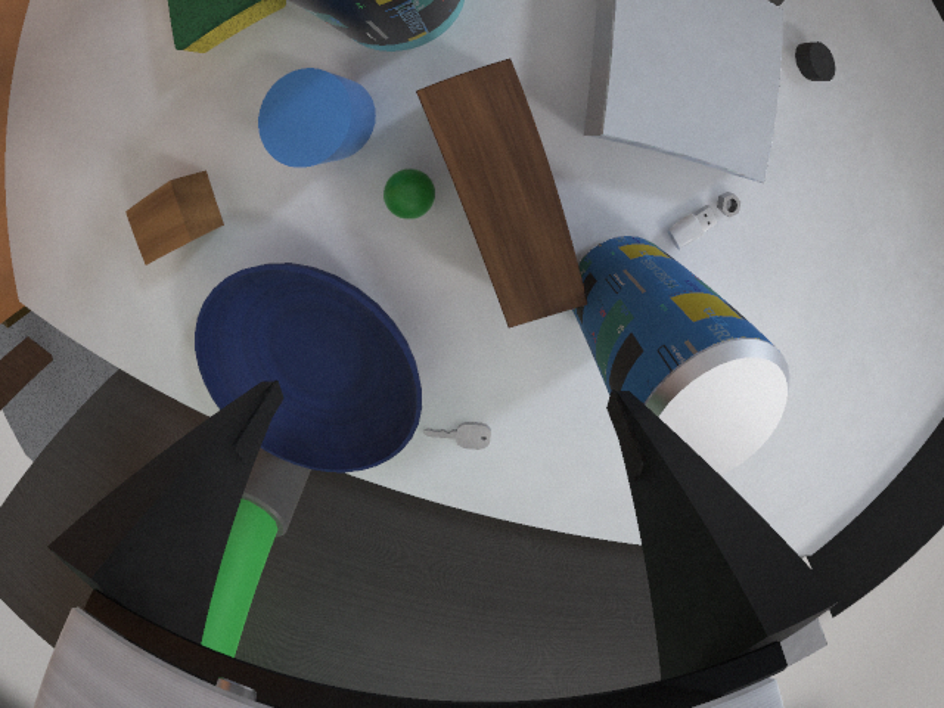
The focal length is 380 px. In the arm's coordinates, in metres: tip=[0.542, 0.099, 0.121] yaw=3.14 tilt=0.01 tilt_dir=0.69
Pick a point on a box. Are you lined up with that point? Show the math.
Box: pixel (688, 80)
Spot straight below the gripper: (461, 261)
Error right in the picture ~ 0.104 m
Error up in the picture ~ 0.108 m
Picture right, in the arm's axes = (cos(yaw), sin(yaw)) = (cos(3.14), sin(3.14)) = (-1.000, 0.002)
Picture up, in the arm's axes = (-sin(yaw), cos(yaw)) = (-0.002, -1.000)
Move = error right * picture right + error up * picture up = 0.104 * (-1.000, 0.002) + 0.108 * (-0.002, -1.000) = (-0.104, -0.108) m
New position = tip + move = (0.542, 0.099) + (-0.104, -0.108) = (0.438, -0.009) m
Length of the move = sqrt((-0.104)**2 + (-0.108)**2) = 0.150 m
Lined up (within 0.02 m)? 0.150 >= 0.02, so no
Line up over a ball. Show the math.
Ball: pixel (409, 193)
Spot straight below the gripper: (461, 261)
Error right in the picture ~ -0.023 m
Error up in the picture ~ 0.042 m
Picture right, in the arm's axes = (cos(yaw), sin(yaw)) = (cos(3.14), sin(3.14)) = (-1.000, 0.002)
Picture up, in the arm's axes = (-sin(yaw), cos(yaw)) = (-0.002, -1.000)
Move = error right * picture right + error up * picture up = -0.023 * (-1.000, 0.002) + 0.042 * (-0.002, -1.000) = (0.023, -0.042) m
New position = tip + move = (0.542, 0.099) + (0.023, -0.042) = (0.565, 0.057) m
Length of the move = sqrt(0.023**2 + (-0.042)**2) = 0.048 m
Lined up to begin with (within 0.02 m)? 0.048 >= 0.02, so no
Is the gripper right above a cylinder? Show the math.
Cylinder: pixel (314, 118)
Spot straight below the gripper: (461, 261)
Error right in the picture ~ -0.061 m
Error up in the picture ~ 0.081 m
Picture right, in the arm's axes = (cos(yaw), sin(yaw)) = (cos(3.14), sin(3.14)) = (-1.000, 0.002)
Picture up, in the arm's axes = (-sin(yaw), cos(yaw)) = (-0.002, -1.000)
Move = error right * picture right + error up * picture up = -0.061 * (-1.000, 0.002) + 0.081 * (-0.002, -1.000) = (0.061, -0.081) m
New position = tip + move = (0.542, 0.099) + (0.061, -0.081) = (0.603, 0.018) m
Length of the move = sqrt(0.061**2 + (-0.081)**2) = 0.101 m
Lined up (within 0.02 m)? 0.101 >= 0.02, so no
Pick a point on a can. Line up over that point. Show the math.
Can: pixel (680, 350)
Spot straight below the gripper: (461, 261)
Error right in the picture ~ 0.073 m
Error up in the picture ~ 0.013 m (measured parallel to the ground, though from here the point appears below the landing spot)
Picture right, in the arm's axes = (cos(yaw), sin(yaw)) = (cos(3.14), sin(3.14)) = (-1.000, 0.002)
Picture up, in the arm's axes = (-sin(yaw), cos(yaw)) = (-0.002, -1.000)
Move = error right * picture right + error up * picture up = 0.073 * (-1.000, 0.002) + 0.013 * (-0.002, -1.000) = (-0.073, -0.013) m
New position = tip + move = (0.542, 0.099) + (-0.073, -0.013) = (0.469, 0.086) m
Length of the move = sqrt((-0.073)**2 + (-0.013)**2) = 0.074 m
Lined up to begin with (within 0.02 m)? 0.074 >= 0.02, so no
